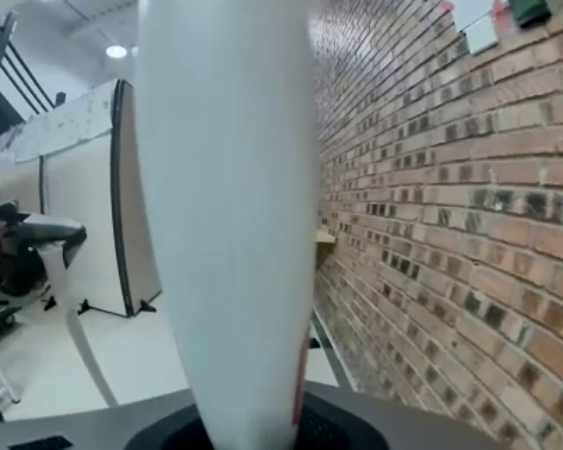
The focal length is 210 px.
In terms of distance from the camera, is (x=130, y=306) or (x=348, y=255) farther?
(x=130, y=306)

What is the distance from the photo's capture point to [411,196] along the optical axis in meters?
0.674

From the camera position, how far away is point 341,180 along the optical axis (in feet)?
4.363

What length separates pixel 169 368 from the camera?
2.929ft

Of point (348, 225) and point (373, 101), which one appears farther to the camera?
point (348, 225)

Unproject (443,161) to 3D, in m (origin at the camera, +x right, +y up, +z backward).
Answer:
(0.458, 0.198, -0.536)

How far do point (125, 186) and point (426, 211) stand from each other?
1729 millimetres

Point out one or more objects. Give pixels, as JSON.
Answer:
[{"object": "red brick wall", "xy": [493, 194]}, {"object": "long white handle", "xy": [228, 194]}]

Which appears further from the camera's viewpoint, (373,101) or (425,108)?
(373,101)

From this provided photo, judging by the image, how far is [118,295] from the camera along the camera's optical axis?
127.5 centimetres

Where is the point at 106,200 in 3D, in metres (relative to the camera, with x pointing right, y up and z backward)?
(-1.197, 0.226, -1.209)

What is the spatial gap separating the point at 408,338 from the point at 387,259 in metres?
0.308

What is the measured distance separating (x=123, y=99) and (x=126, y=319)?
5.380ft

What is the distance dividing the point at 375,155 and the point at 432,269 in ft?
1.917

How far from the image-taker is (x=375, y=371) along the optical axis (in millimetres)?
682

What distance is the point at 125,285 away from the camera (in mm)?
1284

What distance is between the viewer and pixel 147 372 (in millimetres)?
821

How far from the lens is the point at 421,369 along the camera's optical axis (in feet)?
1.544
